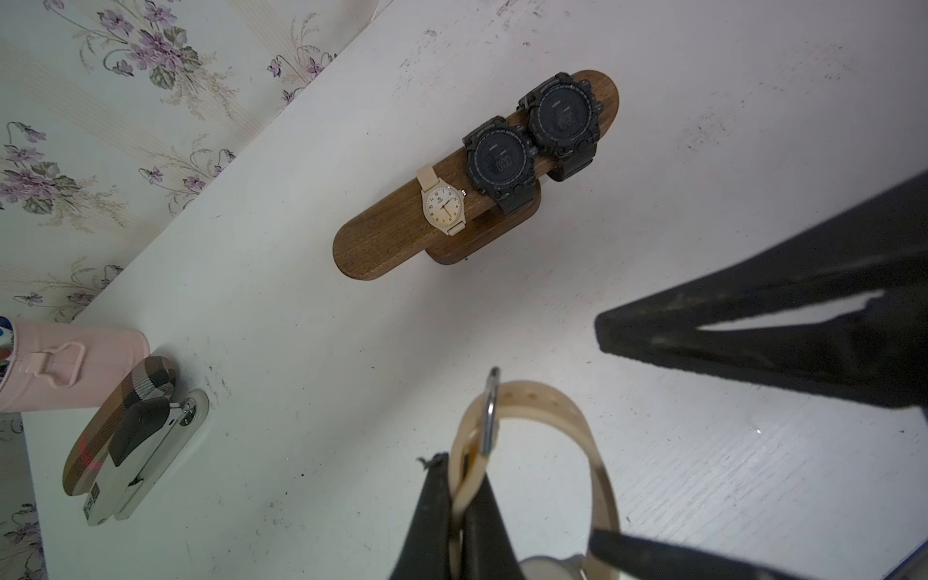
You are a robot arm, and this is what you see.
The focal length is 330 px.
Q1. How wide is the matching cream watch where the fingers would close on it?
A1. ~0.033 meters

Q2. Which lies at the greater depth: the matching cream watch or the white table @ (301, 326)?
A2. The white table

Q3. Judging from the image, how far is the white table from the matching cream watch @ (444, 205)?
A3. ~0.225 meters

